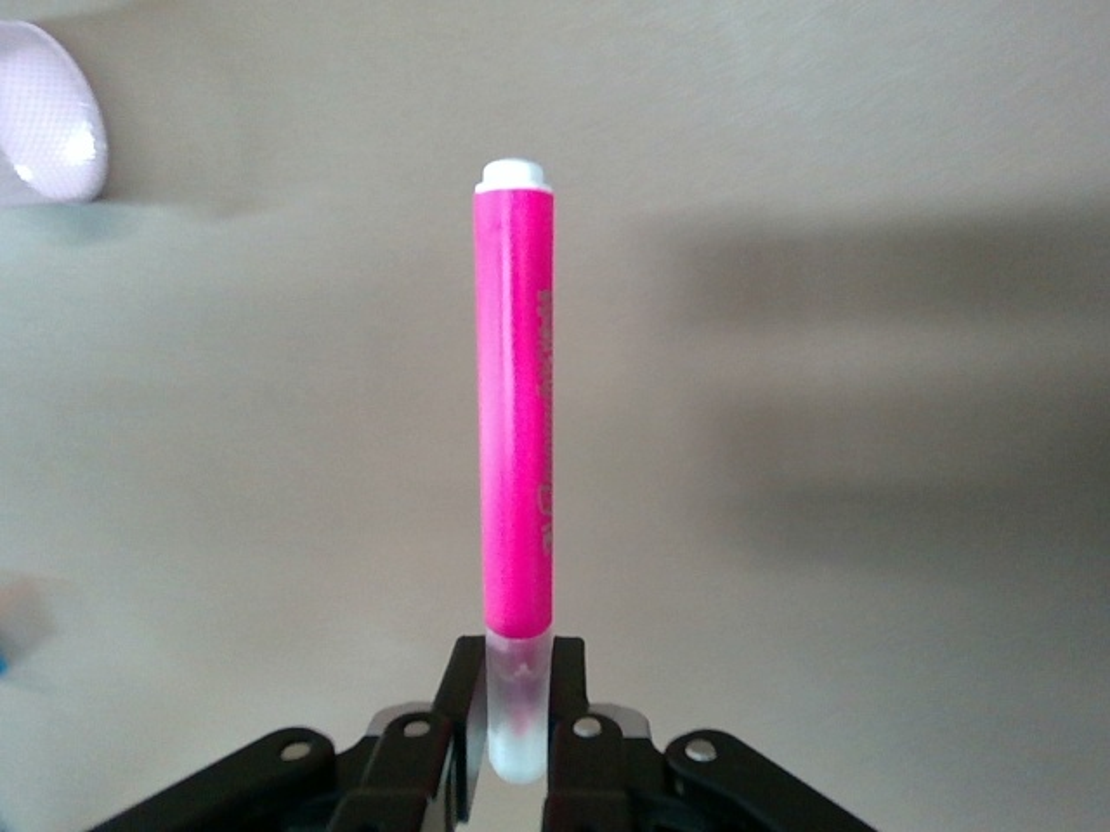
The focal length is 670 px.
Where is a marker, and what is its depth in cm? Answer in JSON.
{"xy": [514, 203], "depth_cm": 12.1}
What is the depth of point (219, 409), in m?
0.362
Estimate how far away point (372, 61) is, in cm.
24.2
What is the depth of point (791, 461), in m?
0.245
